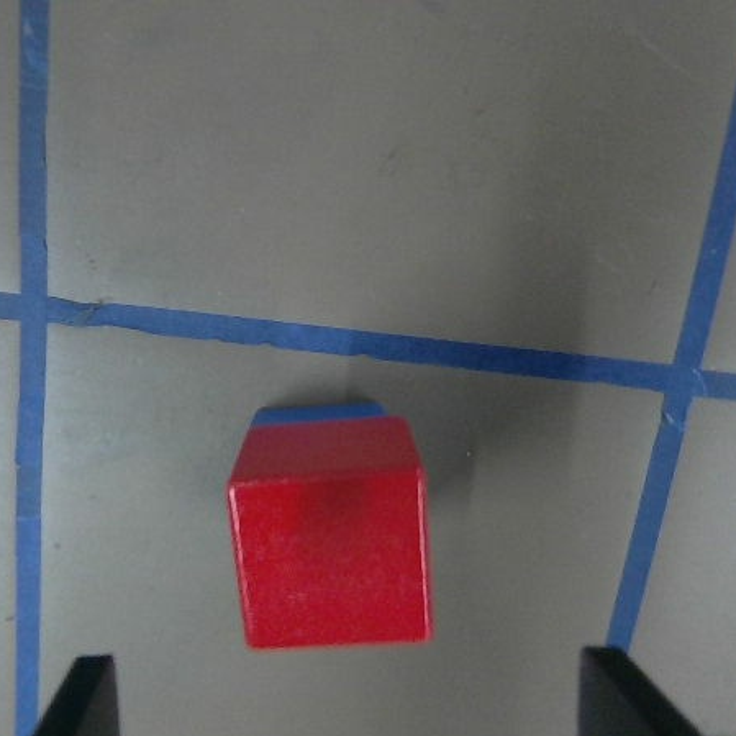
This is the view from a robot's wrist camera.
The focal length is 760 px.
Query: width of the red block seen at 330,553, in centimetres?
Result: 4.9 centimetres
